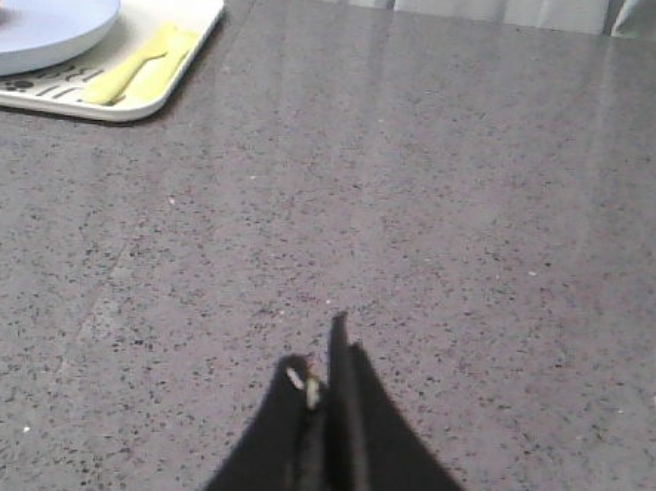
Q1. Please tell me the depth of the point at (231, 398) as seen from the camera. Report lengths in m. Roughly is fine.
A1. 0.32 metres.

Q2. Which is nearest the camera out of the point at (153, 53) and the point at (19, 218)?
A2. The point at (19, 218).

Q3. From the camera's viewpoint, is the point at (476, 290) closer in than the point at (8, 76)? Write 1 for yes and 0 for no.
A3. 1

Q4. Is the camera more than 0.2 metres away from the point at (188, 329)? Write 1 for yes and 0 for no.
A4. 1

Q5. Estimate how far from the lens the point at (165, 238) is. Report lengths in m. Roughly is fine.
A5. 0.40 metres.

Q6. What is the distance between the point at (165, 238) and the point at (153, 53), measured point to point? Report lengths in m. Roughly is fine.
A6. 0.24 metres.

